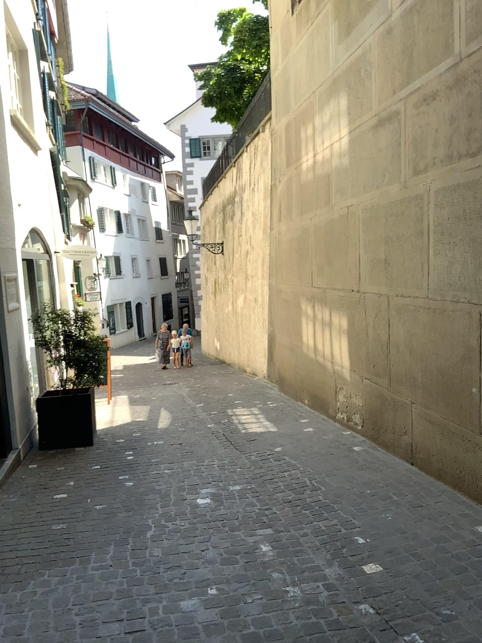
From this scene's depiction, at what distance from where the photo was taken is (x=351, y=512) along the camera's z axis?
3.78m

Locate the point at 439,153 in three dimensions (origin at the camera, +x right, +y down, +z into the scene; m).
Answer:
(1.44, -1.22, 3.92)

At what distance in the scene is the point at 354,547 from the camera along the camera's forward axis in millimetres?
3260

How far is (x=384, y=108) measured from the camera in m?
4.79

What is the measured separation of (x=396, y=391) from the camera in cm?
483

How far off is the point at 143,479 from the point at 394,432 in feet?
7.59

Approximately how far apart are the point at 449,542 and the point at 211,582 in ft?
4.71

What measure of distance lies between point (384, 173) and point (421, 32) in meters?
1.14

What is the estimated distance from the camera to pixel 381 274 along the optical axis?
498cm

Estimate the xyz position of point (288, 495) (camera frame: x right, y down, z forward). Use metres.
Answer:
(0.37, 1.37, 4.21)

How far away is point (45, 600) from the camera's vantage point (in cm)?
284

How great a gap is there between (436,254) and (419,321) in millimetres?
605

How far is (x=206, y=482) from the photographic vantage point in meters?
4.59

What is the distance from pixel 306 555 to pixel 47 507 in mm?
2170

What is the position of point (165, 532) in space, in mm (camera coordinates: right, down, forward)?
(-515, 1436, 3617)

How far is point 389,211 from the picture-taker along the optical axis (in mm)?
4766

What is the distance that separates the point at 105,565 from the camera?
10.5 feet
